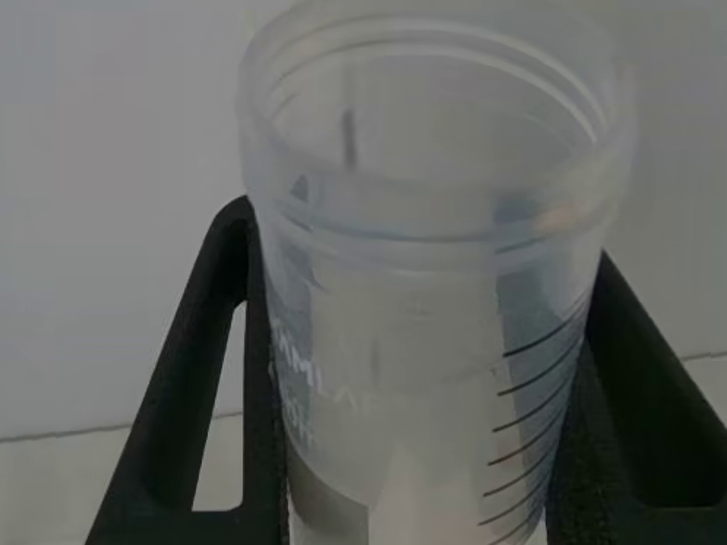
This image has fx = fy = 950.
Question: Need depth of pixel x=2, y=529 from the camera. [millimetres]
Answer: 494 millimeters.

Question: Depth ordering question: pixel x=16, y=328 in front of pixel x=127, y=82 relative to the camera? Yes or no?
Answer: No.

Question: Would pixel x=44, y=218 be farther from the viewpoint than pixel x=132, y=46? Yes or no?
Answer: Yes.

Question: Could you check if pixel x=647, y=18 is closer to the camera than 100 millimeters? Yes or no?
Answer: No.

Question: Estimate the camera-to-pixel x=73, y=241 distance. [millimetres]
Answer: 403 millimeters.

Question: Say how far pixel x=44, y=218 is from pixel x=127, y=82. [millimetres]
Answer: 83 millimeters.

